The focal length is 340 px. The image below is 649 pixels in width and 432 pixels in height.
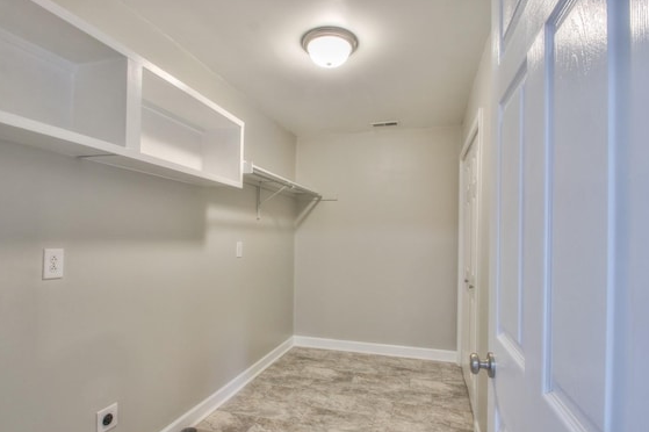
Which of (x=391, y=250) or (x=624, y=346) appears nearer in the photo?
(x=624, y=346)

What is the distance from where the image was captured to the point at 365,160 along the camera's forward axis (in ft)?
12.3

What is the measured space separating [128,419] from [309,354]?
2.03 m

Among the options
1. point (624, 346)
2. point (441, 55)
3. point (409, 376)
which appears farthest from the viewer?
point (409, 376)

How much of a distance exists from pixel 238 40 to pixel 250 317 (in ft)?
7.03

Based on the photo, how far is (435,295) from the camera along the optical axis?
3.46 metres

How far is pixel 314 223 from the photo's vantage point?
152 inches

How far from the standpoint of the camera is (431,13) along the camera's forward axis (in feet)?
5.69

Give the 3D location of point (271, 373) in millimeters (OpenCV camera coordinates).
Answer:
(-482, 1440, 3067)

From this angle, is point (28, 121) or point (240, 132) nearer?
point (28, 121)

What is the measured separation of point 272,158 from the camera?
11.1ft

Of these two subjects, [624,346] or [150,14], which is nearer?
[624,346]

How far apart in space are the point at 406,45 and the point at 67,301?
7.18 feet

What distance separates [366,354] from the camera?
357 cm

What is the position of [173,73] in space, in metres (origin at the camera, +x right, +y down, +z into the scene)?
(-0.90, -0.85, 2.10)

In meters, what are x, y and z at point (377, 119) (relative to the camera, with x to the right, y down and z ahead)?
(0.53, -0.95, 3.33)

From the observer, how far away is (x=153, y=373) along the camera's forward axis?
6.39ft

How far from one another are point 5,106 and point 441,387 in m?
3.21

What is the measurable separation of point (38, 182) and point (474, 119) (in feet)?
8.35

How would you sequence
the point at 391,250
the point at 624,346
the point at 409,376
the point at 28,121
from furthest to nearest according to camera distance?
the point at 391,250 > the point at 409,376 > the point at 28,121 > the point at 624,346

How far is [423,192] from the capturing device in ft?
11.6

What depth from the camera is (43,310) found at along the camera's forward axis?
141 centimetres

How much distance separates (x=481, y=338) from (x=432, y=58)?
1.80 meters
